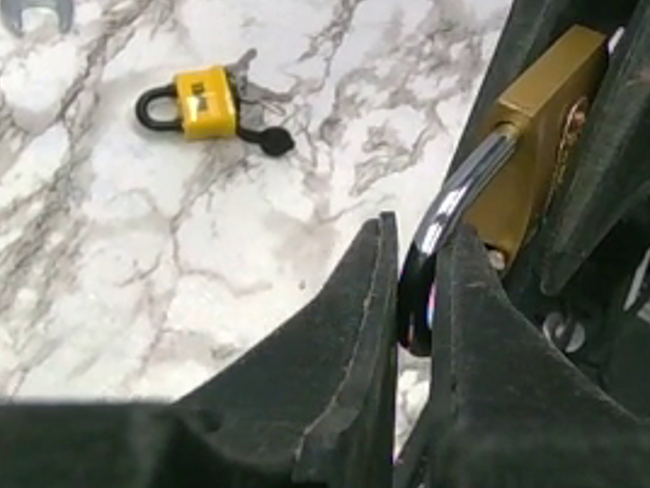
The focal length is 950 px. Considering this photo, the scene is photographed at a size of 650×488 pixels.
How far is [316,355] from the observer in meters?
0.10

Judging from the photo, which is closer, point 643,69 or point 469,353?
point 469,353

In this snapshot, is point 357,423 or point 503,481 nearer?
point 503,481

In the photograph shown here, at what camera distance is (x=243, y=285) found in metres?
0.63

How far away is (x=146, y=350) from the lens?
23.35 inches

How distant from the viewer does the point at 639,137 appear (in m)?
0.17

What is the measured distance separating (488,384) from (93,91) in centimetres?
62.2

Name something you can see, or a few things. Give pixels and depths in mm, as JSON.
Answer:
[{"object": "steel shackle", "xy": [447, 231], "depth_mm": 138}, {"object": "small yellow padlock", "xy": [200, 103], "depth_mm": 655}]

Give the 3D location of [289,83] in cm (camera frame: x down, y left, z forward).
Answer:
(-12.0, 2.5, 71.3)

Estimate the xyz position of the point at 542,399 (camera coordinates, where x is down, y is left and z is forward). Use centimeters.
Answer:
(1.3, -1.9, 8.2)

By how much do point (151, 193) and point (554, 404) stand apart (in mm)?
579

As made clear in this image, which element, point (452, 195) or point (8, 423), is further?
point (452, 195)

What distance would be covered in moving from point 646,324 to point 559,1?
0.56 metres

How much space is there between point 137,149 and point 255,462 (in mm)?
627

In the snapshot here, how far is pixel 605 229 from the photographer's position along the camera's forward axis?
174 millimetres

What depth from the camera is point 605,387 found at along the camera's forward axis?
2.125 feet

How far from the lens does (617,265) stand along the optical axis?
0.68 m

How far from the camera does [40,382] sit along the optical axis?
1.872ft
